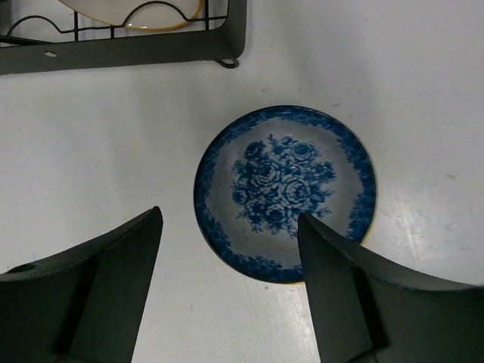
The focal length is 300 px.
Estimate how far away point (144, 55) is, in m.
0.238
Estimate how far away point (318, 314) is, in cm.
10.8
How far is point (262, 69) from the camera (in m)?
0.262
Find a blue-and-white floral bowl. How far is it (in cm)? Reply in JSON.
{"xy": [286, 190], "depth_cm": 23.8}
